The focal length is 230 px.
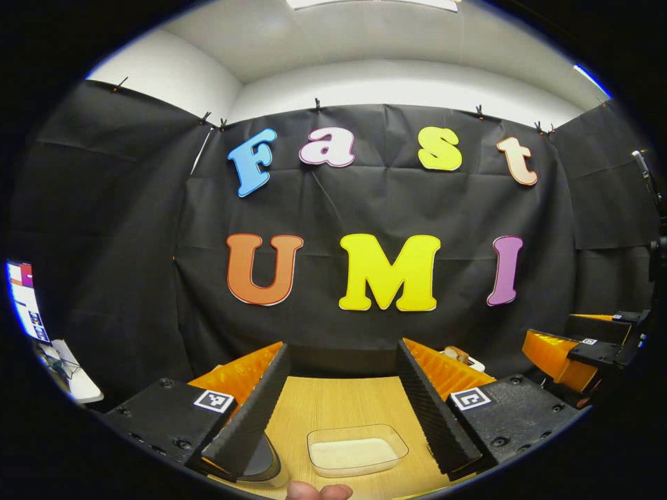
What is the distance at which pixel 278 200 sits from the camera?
0.819 m

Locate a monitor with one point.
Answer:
[24,300]

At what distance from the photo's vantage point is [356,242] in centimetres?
69.9

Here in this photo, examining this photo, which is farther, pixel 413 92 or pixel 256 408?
pixel 413 92

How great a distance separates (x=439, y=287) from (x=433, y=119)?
76.6cm

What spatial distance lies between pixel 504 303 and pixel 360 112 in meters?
1.040

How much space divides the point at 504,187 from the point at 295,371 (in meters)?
1.090

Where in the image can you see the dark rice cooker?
(265,462)

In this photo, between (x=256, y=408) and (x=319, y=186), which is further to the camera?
(x=319, y=186)

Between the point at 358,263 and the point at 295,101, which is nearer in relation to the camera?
the point at 358,263

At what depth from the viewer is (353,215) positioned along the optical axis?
71.6 cm

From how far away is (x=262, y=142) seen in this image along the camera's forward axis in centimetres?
87.0

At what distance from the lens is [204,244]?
82.7cm

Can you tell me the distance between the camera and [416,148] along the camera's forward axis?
69.3 cm

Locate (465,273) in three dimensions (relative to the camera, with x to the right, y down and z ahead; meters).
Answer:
(0.415, 0.086, 0.603)

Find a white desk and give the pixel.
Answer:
(73, 378)

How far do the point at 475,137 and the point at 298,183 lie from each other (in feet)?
2.537

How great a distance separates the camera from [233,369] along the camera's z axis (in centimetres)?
9.8

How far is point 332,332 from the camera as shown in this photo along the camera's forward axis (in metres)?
0.672

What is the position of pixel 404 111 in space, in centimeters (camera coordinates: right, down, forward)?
(29.6, -68.0, 73.3)
